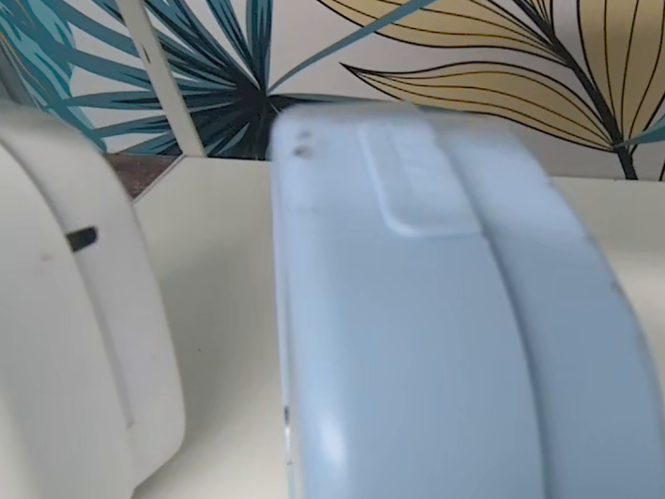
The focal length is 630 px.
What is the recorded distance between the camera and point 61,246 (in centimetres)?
13.3

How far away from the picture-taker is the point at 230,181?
296mm

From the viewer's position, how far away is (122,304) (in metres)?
0.141

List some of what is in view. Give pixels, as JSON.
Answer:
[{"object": "blue clock", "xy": [452, 411]}]

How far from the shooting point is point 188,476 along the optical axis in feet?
0.579

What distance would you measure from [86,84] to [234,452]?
65.9 cm

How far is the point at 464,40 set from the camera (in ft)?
1.747

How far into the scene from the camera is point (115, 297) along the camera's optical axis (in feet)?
0.461

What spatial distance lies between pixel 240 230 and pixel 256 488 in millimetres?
116

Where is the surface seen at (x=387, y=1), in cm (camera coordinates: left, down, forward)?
(-5.2, -19.4, 54.7)

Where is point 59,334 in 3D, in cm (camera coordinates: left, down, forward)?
(4.8, 1.5, 13.2)

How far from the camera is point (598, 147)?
52.5 cm

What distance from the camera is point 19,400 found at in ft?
0.427
